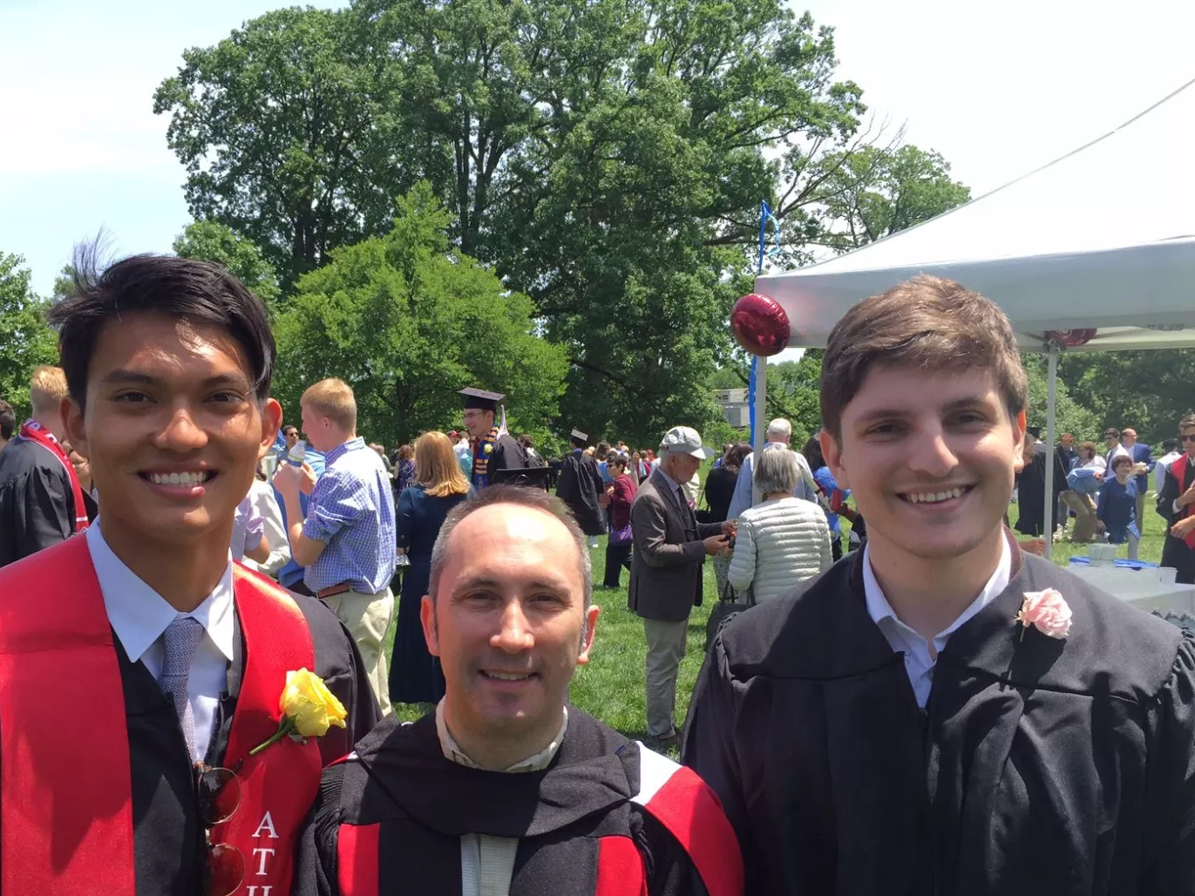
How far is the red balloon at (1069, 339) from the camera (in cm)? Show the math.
Edge pixels: (1042, 337), (1097, 333)
Actual size ≈ 38.9 cm
Size in the image = sqrt((1097 - 1042)^2 + (337 - 333)^2) = 55 px
Focal length ≈ 1080 px
Distance = focal length * actual size / size in the image = 1080 * 38.9 / 55 = 763.9 cm
